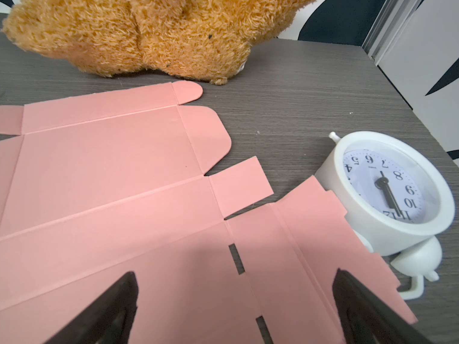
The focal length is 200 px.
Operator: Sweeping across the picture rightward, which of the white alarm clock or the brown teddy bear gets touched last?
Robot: the white alarm clock
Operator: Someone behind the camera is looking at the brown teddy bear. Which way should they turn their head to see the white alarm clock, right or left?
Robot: right
